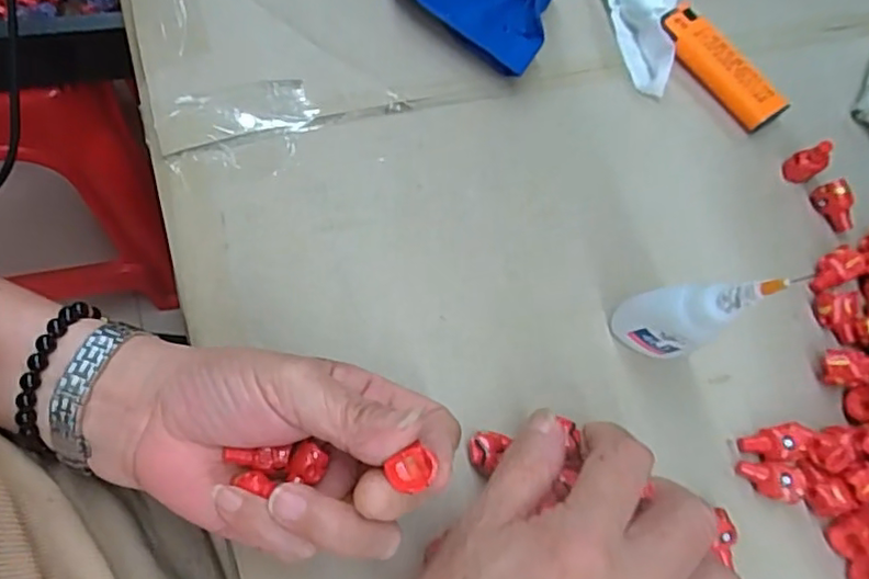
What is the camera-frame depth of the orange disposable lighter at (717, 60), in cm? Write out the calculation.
Edges: (667, 14), (772, 121)
Physical span across the view ≈ 8.0 cm
Span in pixels = √((772 − 667)² + (121 − 14)²) = 150 px
Focal length ≈ 660 px
Depth = focal length × physical span / span in pixels = 660 × 8.0 / 150 = 35.2 cm
